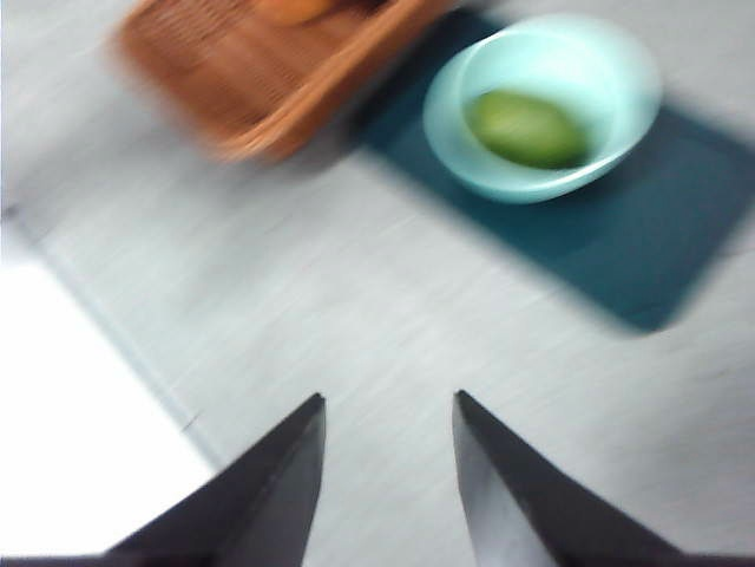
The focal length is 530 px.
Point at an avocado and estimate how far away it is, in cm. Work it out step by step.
Location: (526, 128)
Endpoints: (466, 107), (587, 154)
Apparent size = sqrt((587 - 466)^2 + (154 - 107)^2) = 130 px
Real size: about 8.6 cm
Depth = focal length * real size / apparent size = 530 * 8.6 / 130 = 35.1 cm
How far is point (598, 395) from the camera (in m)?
0.318
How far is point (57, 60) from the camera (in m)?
0.526
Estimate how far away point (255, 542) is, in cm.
7.7
